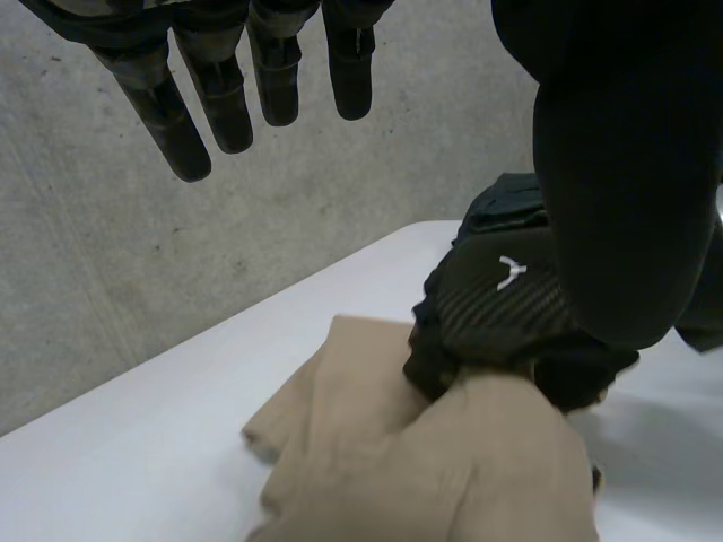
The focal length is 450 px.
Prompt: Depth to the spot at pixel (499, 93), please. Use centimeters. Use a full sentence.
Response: From the lens, the spot at pixel (499, 93) is about 121.8 cm away.

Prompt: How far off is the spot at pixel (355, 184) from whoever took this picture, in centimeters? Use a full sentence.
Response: The spot at pixel (355, 184) sits 91.4 cm from the camera.

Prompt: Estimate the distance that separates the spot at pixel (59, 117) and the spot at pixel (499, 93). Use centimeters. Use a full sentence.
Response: In the real scene, the spot at pixel (59, 117) and the spot at pixel (499, 93) are separated by 104.9 cm, point to point.

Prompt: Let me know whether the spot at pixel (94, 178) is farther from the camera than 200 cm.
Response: Nope

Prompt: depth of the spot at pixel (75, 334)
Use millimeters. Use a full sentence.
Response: The depth of the spot at pixel (75, 334) is 610 mm.

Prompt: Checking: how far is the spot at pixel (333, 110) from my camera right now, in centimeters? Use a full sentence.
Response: Along the camera's viewing axis, the spot at pixel (333, 110) is 86.2 cm out.

